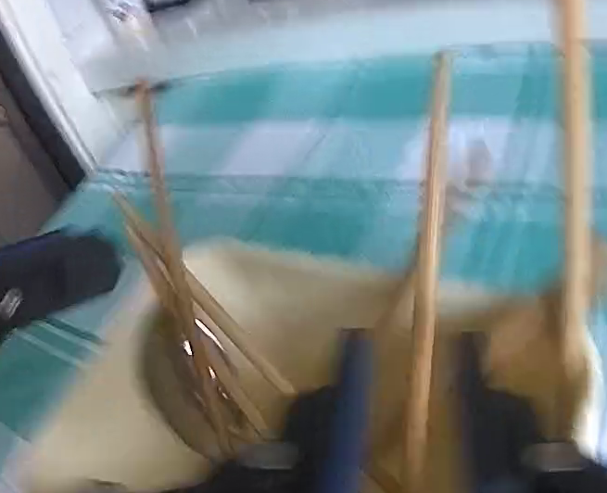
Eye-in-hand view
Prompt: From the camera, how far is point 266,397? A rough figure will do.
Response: 20 cm.

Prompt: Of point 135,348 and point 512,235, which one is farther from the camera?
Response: Point 512,235.

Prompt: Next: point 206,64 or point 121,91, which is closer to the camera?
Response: Point 206,64.

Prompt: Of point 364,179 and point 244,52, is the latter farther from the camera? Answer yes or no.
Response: Yes.

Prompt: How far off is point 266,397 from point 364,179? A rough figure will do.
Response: 24 cm.

